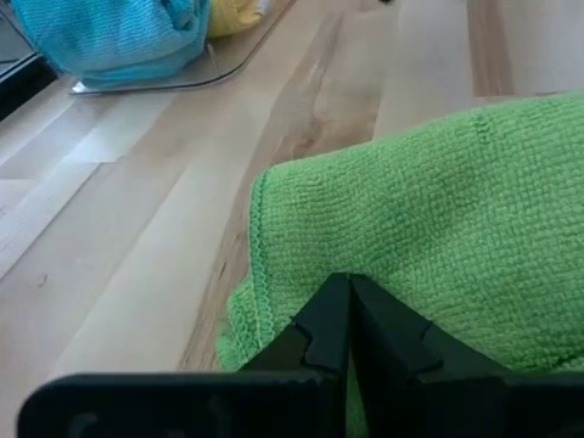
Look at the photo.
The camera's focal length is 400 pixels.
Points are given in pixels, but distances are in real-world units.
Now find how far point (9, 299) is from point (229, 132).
Somewhere around 0.121 metres.
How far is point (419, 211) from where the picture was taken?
It's about 0.097 metres away.
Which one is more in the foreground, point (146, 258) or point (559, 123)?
Point (559, 123) sits closer.
